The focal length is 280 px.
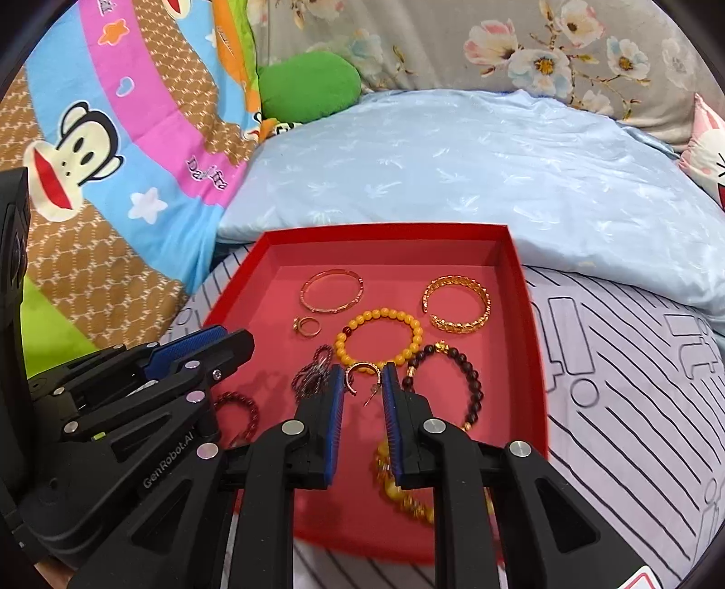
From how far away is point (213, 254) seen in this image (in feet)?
1.223

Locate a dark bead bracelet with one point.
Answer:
(467, 385)

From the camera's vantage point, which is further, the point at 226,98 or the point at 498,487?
the point at 226,98

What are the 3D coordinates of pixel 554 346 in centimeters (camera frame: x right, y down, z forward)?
(15.0, 3.2, 18.3)

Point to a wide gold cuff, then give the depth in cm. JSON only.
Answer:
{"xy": [456, 305], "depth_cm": 22.8}

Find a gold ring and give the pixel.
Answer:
(307, 326)

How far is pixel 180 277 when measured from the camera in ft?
1.050

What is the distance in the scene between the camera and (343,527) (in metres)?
0.132

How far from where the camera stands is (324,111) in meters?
0.698

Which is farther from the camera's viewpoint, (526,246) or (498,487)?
(526,246)

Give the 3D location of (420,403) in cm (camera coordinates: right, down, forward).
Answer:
(1.9, 3.3, 9.1)

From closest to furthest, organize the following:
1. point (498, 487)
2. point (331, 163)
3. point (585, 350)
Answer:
point (498, 487), point (585, 350), point (331, 163)

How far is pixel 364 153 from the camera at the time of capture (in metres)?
0.410

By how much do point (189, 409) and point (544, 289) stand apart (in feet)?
0.881

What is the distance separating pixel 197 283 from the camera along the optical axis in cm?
33.9

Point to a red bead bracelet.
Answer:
[240, 415]

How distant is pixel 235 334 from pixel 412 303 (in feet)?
0.495

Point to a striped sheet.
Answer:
(625,408)

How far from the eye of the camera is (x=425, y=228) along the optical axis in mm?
235

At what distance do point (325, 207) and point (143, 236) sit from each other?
275 millimetres

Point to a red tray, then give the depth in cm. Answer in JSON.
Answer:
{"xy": [511, 255], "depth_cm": 19.9}

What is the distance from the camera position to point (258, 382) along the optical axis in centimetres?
21.4

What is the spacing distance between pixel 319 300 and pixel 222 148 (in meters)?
0.421
